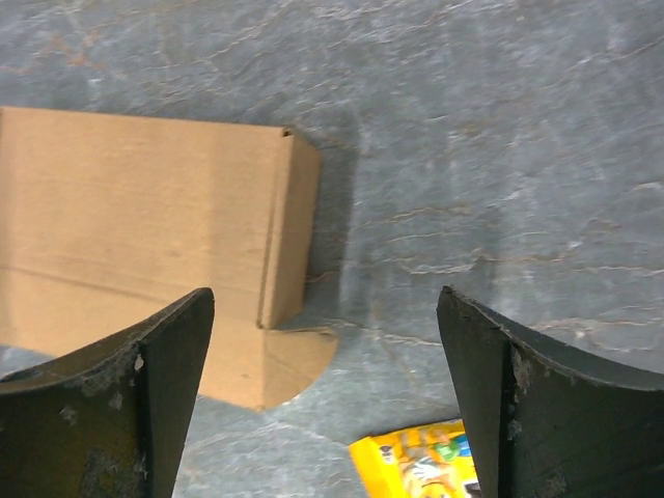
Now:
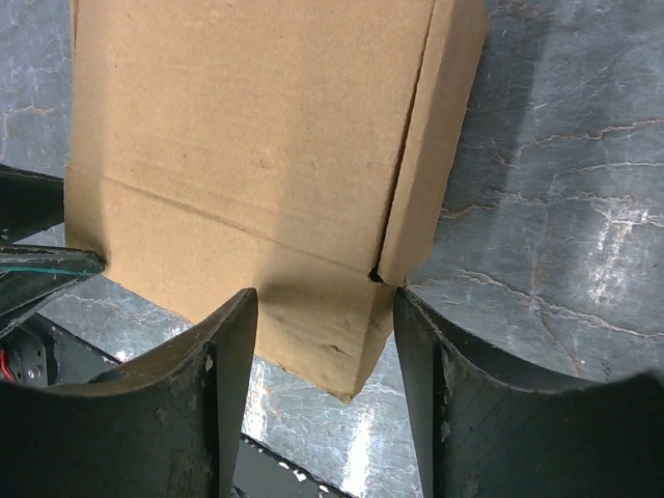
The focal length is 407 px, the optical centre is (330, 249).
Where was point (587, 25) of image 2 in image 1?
[376, 155]
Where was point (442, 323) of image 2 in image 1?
on the gripper
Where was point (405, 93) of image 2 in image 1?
[265, 205]
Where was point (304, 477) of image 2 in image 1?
out of view
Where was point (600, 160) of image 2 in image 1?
[398, 234]
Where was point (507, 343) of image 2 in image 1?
[364, 368]
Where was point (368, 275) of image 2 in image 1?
[256, 325]
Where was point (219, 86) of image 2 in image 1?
[131, 201]
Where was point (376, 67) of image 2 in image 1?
[245, 189]
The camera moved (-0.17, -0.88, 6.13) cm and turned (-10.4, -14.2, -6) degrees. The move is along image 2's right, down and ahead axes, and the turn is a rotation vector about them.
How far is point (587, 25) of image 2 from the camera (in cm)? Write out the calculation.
In image 1: (376, 155)
Lens distortion: small
Corrected for the turn = (376, 155) rotated by (10.4, 14.2, 6) degrees = (505, 75)
Disparity in x = 505 − 587 = -82 px
Pixels from centre = 505 − 330 = 175 px
Depth = (focal length × move right − pixels from centre × move ahead) / disparity = (407 × (-0.17) − 175 × 6.13) / (-82) = (-69.19 − 1072.75) / (-82) = -1141.94 / (-82) = 13.9 cm
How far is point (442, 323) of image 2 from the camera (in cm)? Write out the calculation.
In image 1: it moves with the camera, so can't triangulate
Depth ≈ 10.9 cm
